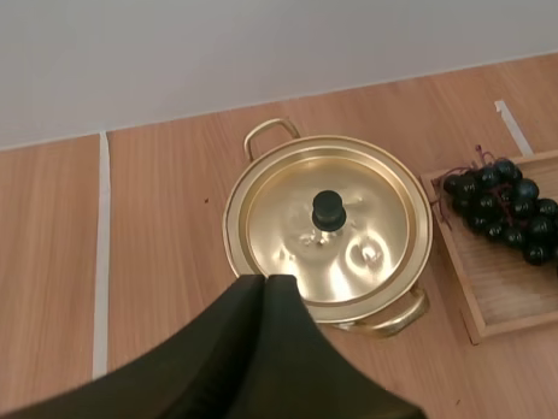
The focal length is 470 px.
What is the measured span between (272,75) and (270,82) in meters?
0.01

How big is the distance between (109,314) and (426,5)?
1.390ft

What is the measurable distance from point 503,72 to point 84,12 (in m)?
0.45

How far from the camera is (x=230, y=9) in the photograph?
16.58 inches

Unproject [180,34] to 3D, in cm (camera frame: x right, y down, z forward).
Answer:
(-9.3, -16.5, 43.8)

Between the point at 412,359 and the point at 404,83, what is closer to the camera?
the point at 412,359

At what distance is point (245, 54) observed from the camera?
1.548 ft

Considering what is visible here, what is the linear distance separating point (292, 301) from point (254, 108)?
1.484 ft

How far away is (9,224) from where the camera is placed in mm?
493

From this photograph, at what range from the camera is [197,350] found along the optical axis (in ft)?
0.27

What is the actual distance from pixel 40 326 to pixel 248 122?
28.4 cm

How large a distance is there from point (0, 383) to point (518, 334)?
439mm

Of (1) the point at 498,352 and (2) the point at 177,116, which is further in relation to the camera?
(2) the point at 177,116

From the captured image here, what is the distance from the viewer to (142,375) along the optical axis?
7.2 centimetres

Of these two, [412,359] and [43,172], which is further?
[43,172]

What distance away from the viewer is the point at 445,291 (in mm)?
416

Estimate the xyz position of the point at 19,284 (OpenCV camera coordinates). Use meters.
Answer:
(-0.241, 0.069, 0.461)

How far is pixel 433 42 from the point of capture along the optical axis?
0.50 meters

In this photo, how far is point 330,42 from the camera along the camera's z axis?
0.47m

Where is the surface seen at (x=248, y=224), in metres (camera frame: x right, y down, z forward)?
(-0.024, 0.012, 0.391)

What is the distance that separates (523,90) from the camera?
20.28 inches
